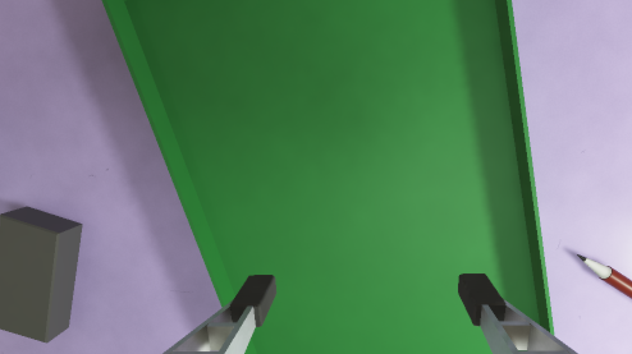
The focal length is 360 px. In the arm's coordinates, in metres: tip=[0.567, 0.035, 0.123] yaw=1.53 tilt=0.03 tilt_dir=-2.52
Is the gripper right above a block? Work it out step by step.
Block: at (35, 272)
Spot straight below the gripper: (369, 191)
Error right in the image ≈ -0.220 m
Error up in the image ≈ -0.049 m
Image right, in the arm's axes = (cos(yaw), sin(yaw)) = (cos(1.53), sin(1.53)) = (0.041, 0.999)
Image up, in the arm's axes = (-sin(yaw), cos(yaw)) = (-0.999, 0.041)
Move = error right · image right + error up · image up = -0.220 · (0.041, 0.999) + (-0.049) · (-0.999, 0.041) = (0.040, -0.222) m
New position = tip + move = (0.567, 0.035) + (0.040, -0.222) = (0.607, -0.187) m
Length of the move = √(0.040² + (-0.222)²) = 0.226 m
Lined up (within 0.02 m)? 0.226 ≥ 0.02, so no
